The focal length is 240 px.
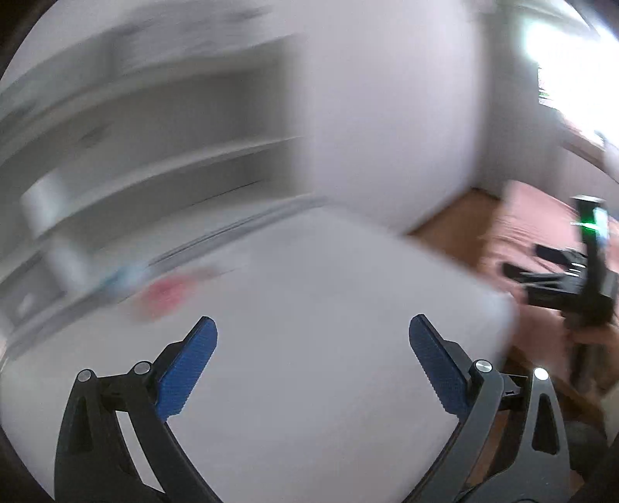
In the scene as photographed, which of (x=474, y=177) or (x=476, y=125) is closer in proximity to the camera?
(x=476, y=125)

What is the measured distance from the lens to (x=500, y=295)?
25.5 centimetres

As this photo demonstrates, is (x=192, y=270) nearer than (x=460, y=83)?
Yes

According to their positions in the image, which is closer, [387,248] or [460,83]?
[387,248]

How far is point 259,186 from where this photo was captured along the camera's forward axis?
561 millimetres

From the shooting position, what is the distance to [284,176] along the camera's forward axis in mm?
491

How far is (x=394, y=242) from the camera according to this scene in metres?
0.356

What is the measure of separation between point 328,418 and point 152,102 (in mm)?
549

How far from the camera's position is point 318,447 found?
0.459ft

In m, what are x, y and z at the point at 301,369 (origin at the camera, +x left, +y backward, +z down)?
(0.007, -0.199, 0.107)

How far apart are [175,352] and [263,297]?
0.657ft

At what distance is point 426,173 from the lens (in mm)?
1273

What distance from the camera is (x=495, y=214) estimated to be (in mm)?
1873

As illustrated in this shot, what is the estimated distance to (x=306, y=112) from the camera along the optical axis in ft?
1.967

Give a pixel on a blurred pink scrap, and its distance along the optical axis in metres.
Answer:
(164,295), 0.270 metres

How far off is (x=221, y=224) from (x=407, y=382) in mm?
387

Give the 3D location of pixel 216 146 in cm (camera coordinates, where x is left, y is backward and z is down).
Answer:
(19.9, -44.4, -22.7)

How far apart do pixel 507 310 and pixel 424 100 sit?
45.75 inches
